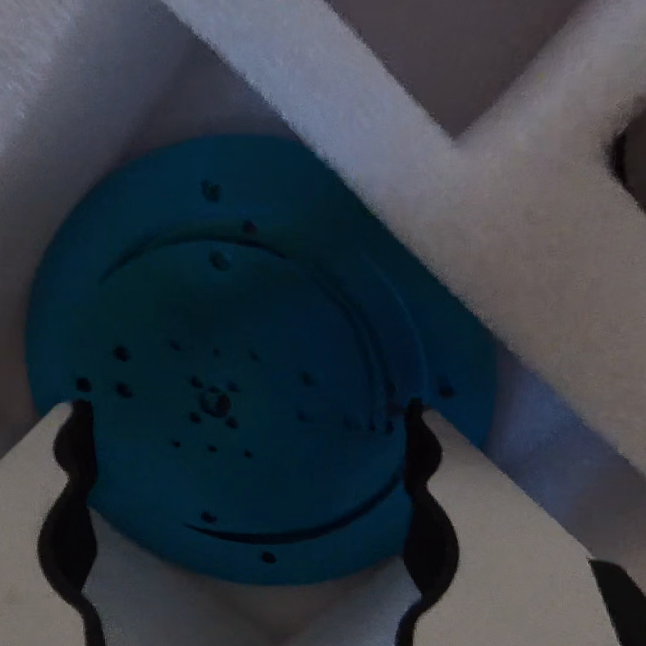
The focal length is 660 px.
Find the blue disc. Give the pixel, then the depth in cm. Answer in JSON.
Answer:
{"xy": [254, 362], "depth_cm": 16.6}

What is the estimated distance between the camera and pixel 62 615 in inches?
2.85

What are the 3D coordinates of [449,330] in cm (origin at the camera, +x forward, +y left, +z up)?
(15.9, -2.8, -0.4)

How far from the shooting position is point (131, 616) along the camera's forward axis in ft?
0.539

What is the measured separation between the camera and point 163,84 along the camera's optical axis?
0.493ft

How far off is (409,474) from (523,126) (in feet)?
0.200

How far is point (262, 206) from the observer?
0.155m

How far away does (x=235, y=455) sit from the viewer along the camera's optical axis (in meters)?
0.175

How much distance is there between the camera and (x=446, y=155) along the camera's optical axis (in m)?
0.097

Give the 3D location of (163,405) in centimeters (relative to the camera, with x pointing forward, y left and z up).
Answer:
(17.3, 4.3, -2.3)

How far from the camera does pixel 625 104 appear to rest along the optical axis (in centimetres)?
9.3

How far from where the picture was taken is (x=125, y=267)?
16.2 cm
